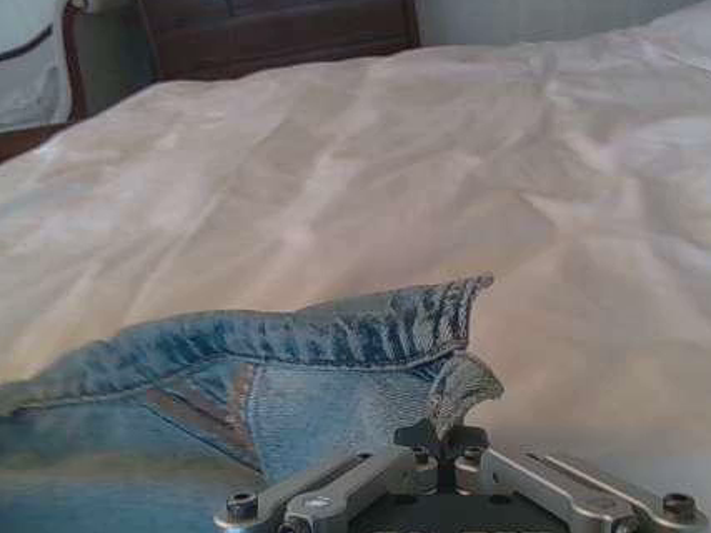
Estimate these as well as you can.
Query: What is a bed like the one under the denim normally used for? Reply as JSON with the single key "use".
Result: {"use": "sleeping"}
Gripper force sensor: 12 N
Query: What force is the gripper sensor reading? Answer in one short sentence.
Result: The gripper force sensor reads 12 N.
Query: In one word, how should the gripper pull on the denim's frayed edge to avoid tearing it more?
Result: Gently
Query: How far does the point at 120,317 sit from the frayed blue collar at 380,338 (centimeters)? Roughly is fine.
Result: 30
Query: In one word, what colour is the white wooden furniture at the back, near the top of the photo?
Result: Brown
